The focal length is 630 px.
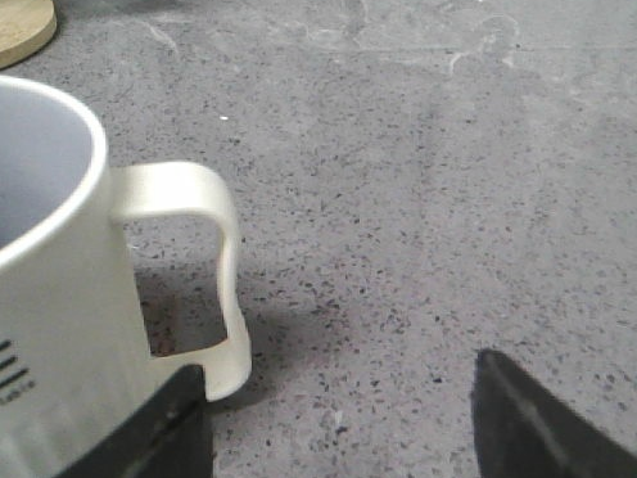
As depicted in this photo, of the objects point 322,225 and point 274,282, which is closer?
point 274,282

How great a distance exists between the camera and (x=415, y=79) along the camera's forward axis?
36.0 cm

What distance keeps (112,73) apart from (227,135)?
0.300ft

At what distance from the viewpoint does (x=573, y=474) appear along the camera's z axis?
0.07 metres

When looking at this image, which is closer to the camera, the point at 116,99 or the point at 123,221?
the point at 123,221

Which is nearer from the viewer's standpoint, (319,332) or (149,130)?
(319,332)

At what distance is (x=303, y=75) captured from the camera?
360 mm

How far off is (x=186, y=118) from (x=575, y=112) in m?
0.20

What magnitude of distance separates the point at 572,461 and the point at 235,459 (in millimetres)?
125

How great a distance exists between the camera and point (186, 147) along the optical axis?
303 mm

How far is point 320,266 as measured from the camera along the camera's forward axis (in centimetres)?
24.4

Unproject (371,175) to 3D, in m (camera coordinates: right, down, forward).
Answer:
(0.025, -0.029, 0.289)

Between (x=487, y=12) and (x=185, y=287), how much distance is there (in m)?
0.31

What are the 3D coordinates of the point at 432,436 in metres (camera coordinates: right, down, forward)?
(0.034, 0.059, 0.190)

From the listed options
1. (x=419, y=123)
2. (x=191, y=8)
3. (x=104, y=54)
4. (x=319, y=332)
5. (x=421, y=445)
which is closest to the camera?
(x=421, y=445)

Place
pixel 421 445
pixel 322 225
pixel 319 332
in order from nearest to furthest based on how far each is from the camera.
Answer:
1. pixel 421 445
2. pixel 319 332
3. pixel 322 225

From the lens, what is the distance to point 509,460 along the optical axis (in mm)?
95

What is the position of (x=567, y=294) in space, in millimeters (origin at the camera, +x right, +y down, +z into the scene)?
(93, 21, 235)

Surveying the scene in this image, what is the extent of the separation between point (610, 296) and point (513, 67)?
0.609ft

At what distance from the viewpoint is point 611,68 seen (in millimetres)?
376

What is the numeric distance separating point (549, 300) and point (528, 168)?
8.5 cm

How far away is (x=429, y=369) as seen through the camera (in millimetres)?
208

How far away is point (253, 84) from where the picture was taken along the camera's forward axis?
35.1 centimetres
